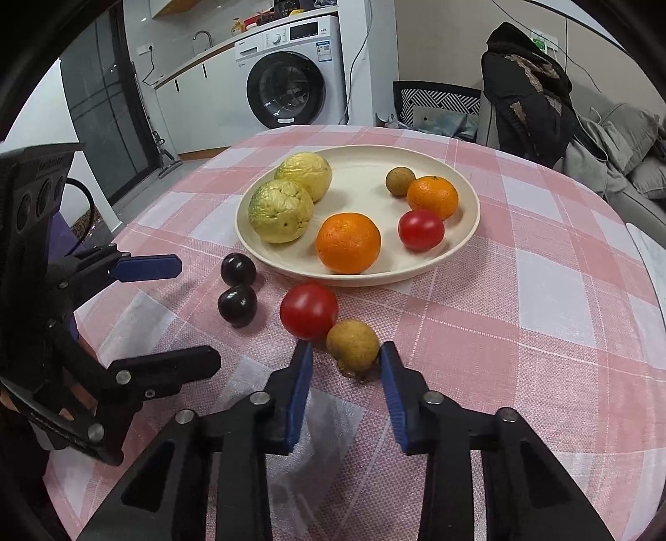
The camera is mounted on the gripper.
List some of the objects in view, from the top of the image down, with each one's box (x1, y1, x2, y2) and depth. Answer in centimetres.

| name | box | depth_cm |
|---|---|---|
| cream oval plate | [236, 145, 480, 287] | 23.3 |
| orange citrus fruit | [406, 176, 459, 220] | 17.0 |
| red cherry tomato | [398, 210, 445, 252] | 15.6 |
| orange citrus fruit | [315, 212, 381, 274] | 14.4 |
| black cherry tomato | [221, 253, 257, 286] | 15.5 |
| red cherry tomato | [280, 283, 338, 341] | 12.3 |
| black cherry tomato | [218, 284, 258, 328] | 13.8 |

